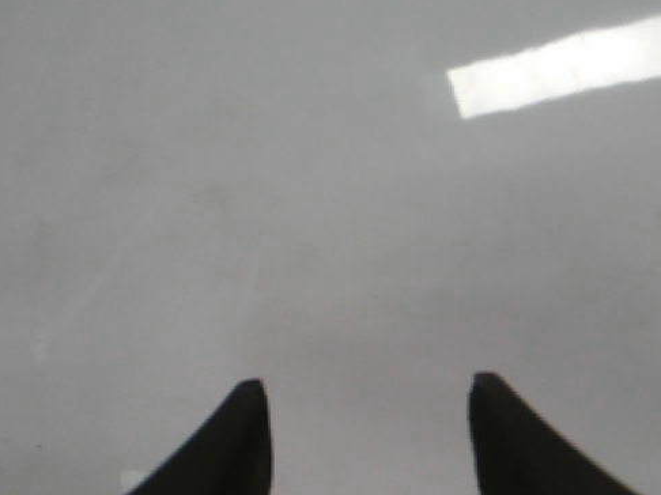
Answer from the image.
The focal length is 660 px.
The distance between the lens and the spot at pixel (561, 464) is 3.3 inches.
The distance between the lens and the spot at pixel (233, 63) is 12.8 inches.
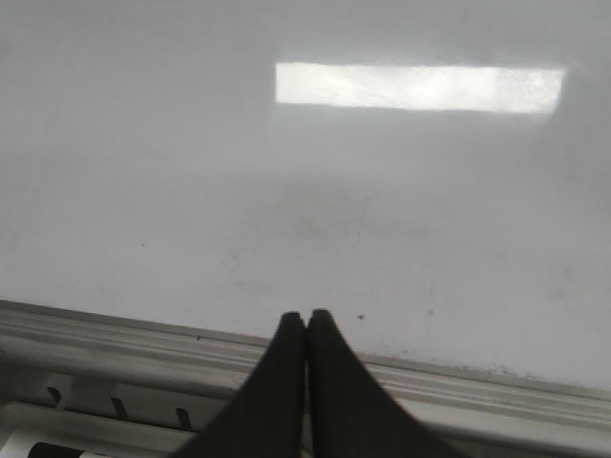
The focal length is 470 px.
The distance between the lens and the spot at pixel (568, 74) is 7.4 inches.
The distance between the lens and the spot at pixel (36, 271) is 7.3 inches.
